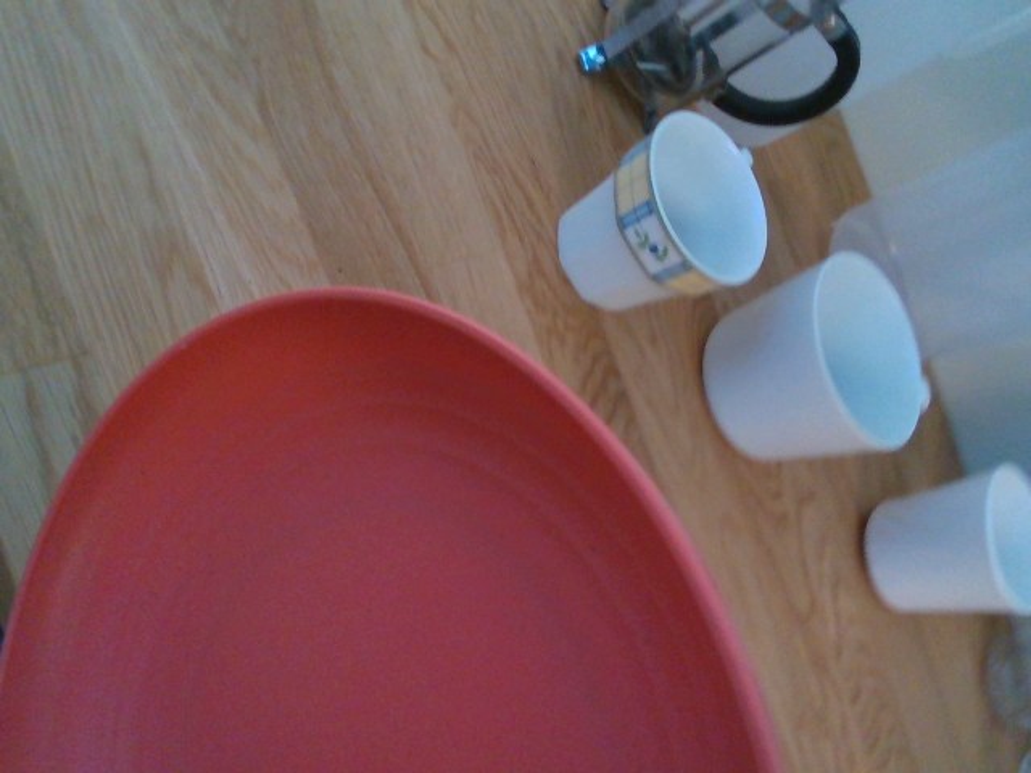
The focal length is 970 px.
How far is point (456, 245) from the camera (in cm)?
46.3
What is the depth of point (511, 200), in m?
0.495
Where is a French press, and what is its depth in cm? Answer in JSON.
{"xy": [674, 52], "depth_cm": 54.5}
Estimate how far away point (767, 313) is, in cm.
52.7
